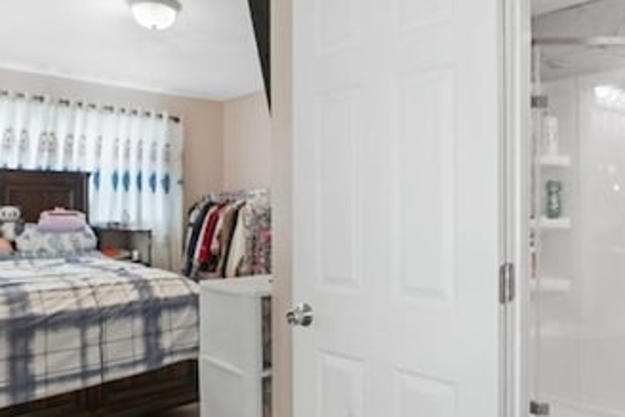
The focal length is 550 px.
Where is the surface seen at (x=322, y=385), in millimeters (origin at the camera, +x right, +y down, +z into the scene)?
(37, 541, 1685)

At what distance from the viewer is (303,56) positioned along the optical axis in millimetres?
1740

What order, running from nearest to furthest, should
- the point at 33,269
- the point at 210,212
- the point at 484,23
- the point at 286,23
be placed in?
the point at 484,23, the point at 286,23, the point at 33,269, the point at 210,212

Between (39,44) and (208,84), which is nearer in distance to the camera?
(39,44)

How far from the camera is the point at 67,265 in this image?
3.59 metres

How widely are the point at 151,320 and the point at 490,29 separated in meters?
2.36

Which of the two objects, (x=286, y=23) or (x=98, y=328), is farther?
(x=98, y=328)

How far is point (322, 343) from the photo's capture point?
168cm

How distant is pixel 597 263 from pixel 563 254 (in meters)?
0.18

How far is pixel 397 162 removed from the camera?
1452 millimetres

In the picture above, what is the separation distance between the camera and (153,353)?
297 cm

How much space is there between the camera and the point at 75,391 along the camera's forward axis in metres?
2.76

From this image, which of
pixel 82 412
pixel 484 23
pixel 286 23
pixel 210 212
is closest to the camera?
pixel 484 23

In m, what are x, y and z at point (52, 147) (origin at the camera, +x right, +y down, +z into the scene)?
(-2.22, -0.53, 4.88)

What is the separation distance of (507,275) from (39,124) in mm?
4587

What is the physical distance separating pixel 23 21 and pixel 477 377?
351 cm

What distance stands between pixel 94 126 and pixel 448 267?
4.49 meters

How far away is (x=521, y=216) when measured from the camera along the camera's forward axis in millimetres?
1291

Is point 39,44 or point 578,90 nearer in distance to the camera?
point 578,90

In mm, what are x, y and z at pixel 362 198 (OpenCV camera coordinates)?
(146, -27, 1541)

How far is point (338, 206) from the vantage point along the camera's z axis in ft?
5.31

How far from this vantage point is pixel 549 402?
307 centimetres

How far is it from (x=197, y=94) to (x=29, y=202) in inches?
74.4
